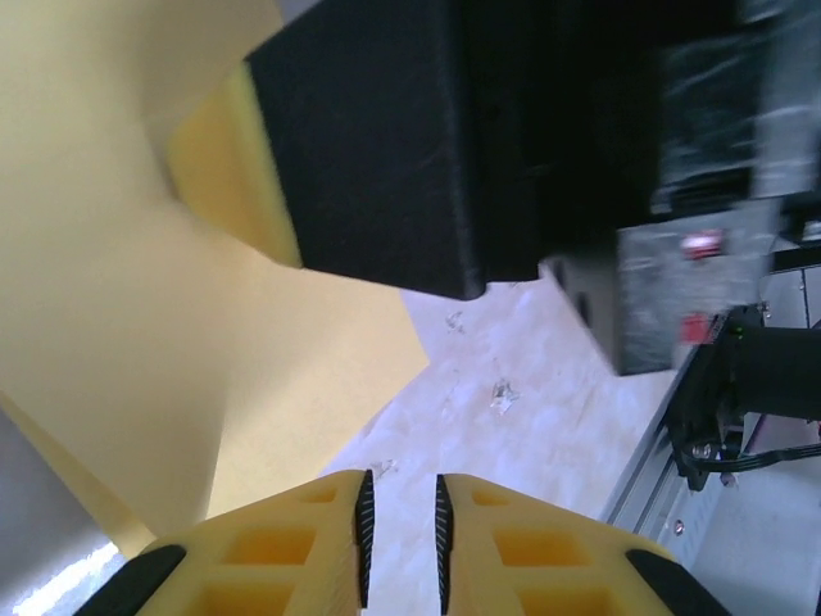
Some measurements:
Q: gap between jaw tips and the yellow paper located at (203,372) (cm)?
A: The yellow paper located at (203,372) is 6 cm away.
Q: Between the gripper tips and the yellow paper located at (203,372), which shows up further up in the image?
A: The yellow paper located at (203,372) is further up in the image.
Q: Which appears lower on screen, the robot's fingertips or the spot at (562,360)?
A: The robot's fingertips are lower in the 2D image.
